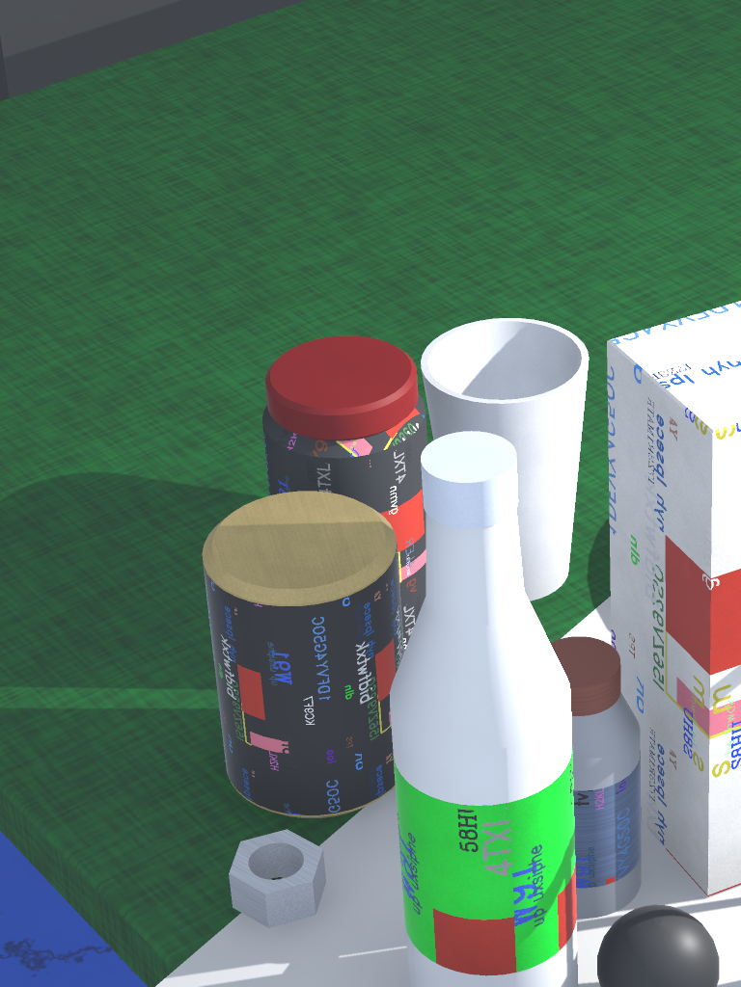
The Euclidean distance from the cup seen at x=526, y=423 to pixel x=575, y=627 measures 3.9 inches.
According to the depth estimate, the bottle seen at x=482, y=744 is 34.7 inches from the camera.
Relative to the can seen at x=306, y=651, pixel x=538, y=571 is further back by 6.1 inches.
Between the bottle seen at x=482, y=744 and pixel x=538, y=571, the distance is 11.9 inches.
